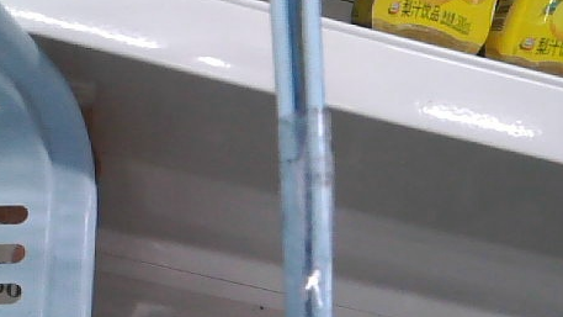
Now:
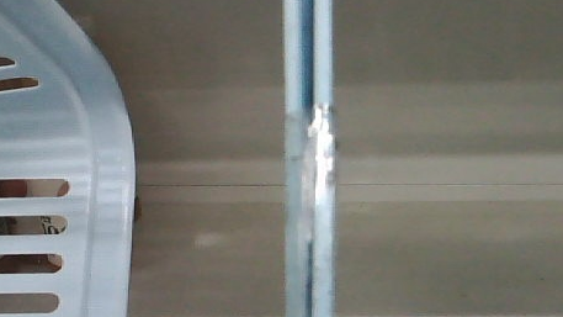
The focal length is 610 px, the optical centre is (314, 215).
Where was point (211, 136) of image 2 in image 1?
[176, 219]
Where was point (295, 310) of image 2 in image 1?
moved
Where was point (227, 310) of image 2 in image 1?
out of view
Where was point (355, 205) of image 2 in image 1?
hidden
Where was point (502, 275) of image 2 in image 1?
out of view
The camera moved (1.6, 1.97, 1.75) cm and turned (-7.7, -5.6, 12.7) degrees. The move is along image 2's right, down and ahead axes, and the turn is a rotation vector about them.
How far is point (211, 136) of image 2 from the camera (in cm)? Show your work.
Match in image 1: (176, 219)
Lens distortion: small
With the camera's turn undone = (176, 219) rotated by (7.7, 5.6, -12.7) degrees = (232, 161)
Parallax in y = 161 - 136 = 25 px
Pixels from centre = 161 - 215 = -54 px
Depth = (focal length * move down - pixels from centre * move ahead) / parallax = (610 * 1.97 - (-54) * 1.75) / 25 = (1201.7 - (-94.5)) / 25 = 1296.2 / 25 = 51.8 cm
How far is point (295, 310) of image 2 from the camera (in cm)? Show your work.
Match in image 1: it moved, so can't triangulate
Depth ≈ 10.5 cm
